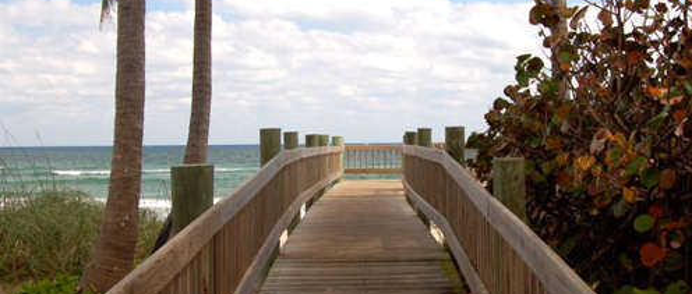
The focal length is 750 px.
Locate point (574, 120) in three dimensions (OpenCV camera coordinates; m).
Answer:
(1.28, -0.15, 4.16)

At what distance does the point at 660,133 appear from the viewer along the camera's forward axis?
3173 millimetres

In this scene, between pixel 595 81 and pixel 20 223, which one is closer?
pixel 595 81

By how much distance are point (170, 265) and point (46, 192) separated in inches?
379

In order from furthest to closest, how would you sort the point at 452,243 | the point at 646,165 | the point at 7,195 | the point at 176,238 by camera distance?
the point at 7,195 → the point at 452,243 → the point at 176,238 → the point at 646,165

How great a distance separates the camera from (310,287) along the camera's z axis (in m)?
6.43

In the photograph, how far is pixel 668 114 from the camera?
3.07 metres

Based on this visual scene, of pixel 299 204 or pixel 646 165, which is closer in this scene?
pixel 646 165

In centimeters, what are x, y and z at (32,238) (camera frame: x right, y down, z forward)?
(-420, 124, 1051)

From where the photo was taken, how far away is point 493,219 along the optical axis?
14.1 ft

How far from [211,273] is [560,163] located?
2.05 m

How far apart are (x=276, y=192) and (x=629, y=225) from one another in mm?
4554

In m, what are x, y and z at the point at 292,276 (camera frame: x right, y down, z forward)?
(-0.48, 1.17, 6.86)

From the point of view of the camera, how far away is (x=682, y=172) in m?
2.90

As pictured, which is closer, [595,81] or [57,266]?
[595,81]

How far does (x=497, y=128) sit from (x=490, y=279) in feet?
6.28

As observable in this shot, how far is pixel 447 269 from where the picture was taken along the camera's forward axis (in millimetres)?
6902

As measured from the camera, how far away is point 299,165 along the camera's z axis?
9.68 m

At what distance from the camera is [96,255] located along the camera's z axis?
8.16 metres

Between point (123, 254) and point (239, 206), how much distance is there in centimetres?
367

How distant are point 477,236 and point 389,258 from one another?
7.89ft

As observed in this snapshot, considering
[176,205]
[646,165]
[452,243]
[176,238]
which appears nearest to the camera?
[646,165]

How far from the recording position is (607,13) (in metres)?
3.63
